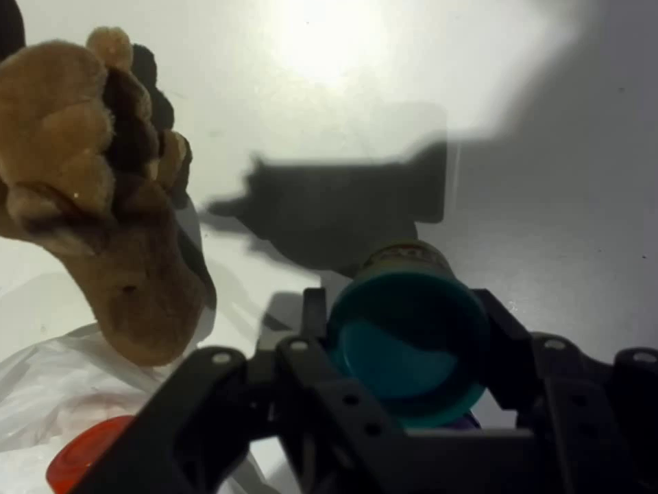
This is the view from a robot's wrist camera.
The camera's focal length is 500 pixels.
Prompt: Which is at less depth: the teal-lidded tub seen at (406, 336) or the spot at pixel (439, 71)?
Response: the teal-lidded tub seen at (406, 336)

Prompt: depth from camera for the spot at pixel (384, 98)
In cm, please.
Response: approx. 20.6 centimetres

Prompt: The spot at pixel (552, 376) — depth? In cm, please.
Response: approx. 10.8 centimetres

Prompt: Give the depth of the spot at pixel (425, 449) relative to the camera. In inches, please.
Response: approx. 3.4 inches

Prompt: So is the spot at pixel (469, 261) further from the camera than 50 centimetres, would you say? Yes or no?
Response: no

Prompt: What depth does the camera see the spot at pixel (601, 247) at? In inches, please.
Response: approx. 8.5 inches

